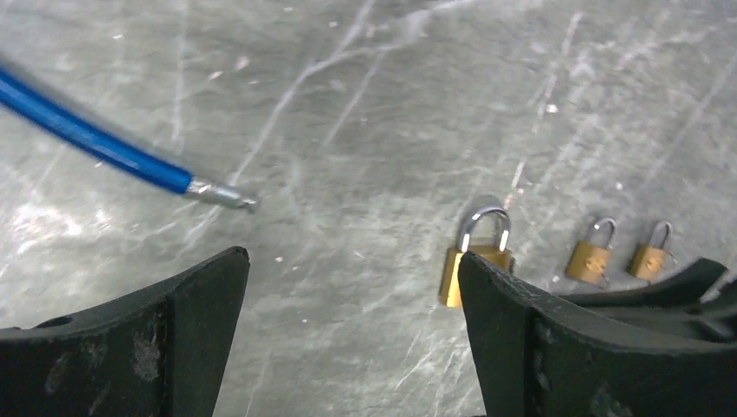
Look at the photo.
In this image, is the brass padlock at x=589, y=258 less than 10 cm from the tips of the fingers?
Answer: no
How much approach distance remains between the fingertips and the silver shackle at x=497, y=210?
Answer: 8.6 cm
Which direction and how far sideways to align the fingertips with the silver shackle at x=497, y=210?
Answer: 9.6 cm to the right
